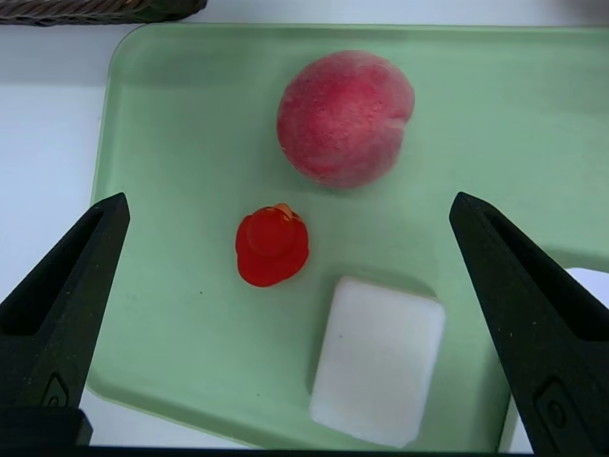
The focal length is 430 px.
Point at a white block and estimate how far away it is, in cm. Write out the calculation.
Location: (378, 358)
Opposite edges: (321, 350), (432, 377)
Apparent size = sqrt((432 - 321)^2 + (377 - 350)^2) = 114 px
Actual size ≈ 6.0 cm
Depth = focal length * actual size / apparent size = 430 * 6.0 / 114 = 22.6 cm
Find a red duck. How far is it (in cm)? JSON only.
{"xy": [273, 244], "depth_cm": 24.1}
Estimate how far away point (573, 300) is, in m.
0.09
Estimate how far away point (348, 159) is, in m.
0.20
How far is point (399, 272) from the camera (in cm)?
25.7
